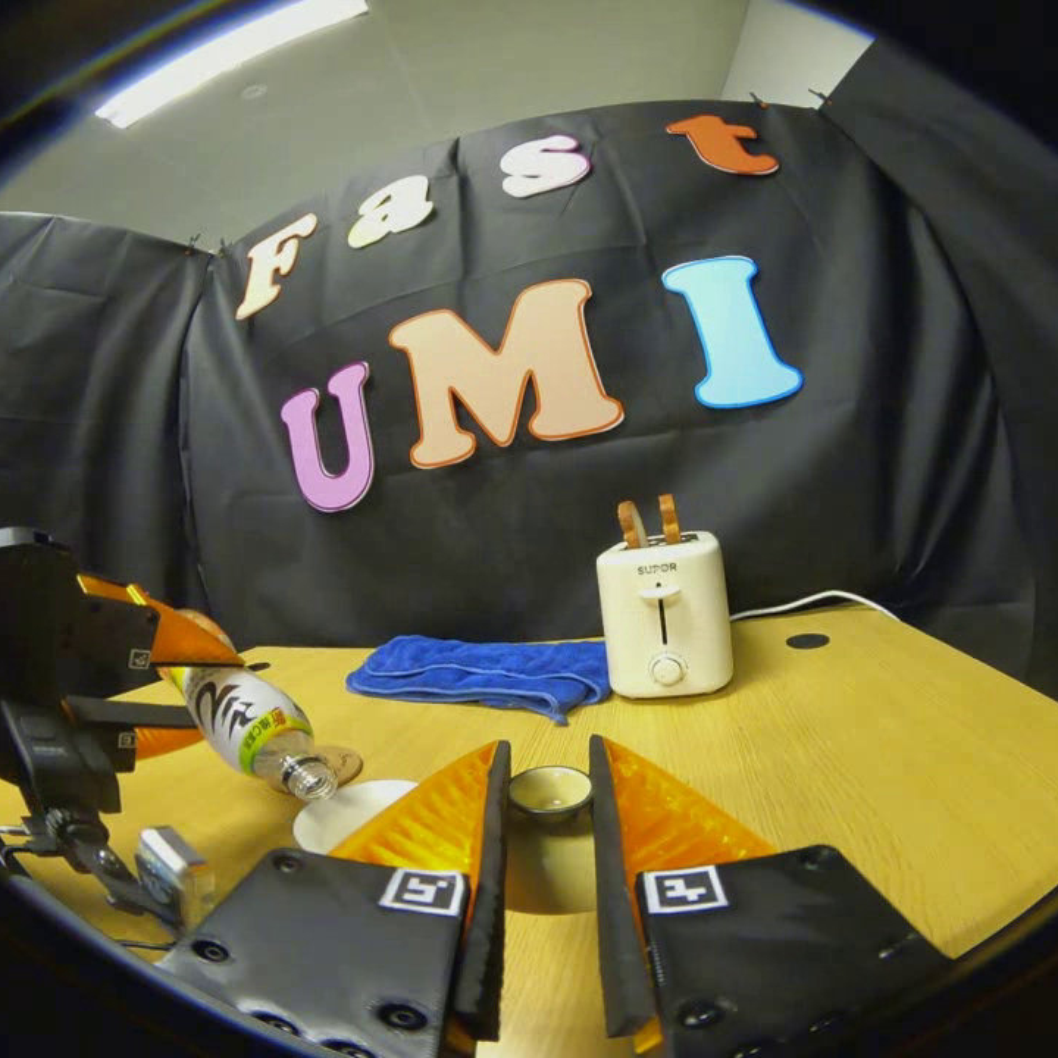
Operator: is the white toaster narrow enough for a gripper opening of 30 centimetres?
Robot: yes
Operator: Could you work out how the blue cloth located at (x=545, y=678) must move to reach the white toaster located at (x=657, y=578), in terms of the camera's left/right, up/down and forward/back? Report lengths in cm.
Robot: 10.2 centimetres to the right, 12.5 centimetres up, 5.7 centimetres back
